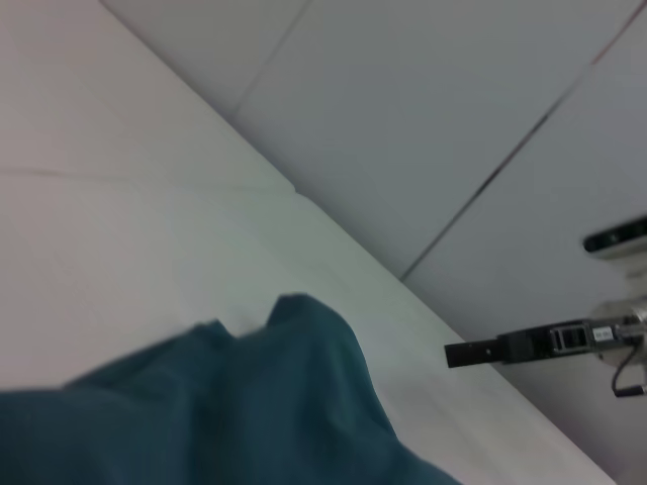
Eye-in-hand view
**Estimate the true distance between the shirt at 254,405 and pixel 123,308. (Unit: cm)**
13.1

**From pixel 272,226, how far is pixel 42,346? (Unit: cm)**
40.2

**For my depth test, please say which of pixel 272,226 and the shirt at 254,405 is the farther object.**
pixel 272,226

